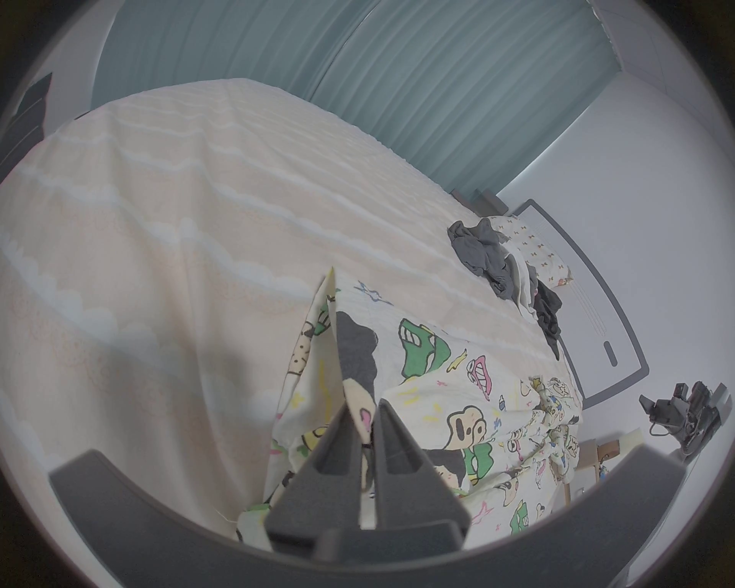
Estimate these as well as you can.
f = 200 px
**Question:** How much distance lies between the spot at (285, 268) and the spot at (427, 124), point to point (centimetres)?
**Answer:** 148.0 centimeters

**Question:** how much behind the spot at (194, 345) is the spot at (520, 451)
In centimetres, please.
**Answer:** 7.4 centimeters

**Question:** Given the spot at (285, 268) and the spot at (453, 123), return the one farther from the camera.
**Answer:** the spot at (453, 123)

